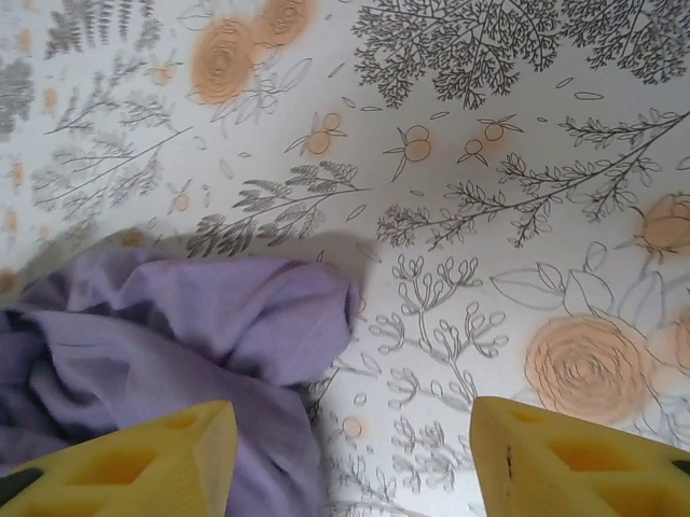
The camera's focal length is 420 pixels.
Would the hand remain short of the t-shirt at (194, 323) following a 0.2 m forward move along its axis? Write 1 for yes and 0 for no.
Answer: 0
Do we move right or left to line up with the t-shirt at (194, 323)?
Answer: Left for the t-shirt at (194, 323).
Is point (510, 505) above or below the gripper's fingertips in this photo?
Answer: Point (510, 505) appears below the gripper's fingertips in the photo.
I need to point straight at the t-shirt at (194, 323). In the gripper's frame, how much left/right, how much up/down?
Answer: Shift 0.073 m to the left and 0.040 m down.
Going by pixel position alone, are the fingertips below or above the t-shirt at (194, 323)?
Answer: In the 2D image, the fingertips are below the t-shirt at (194, 323).
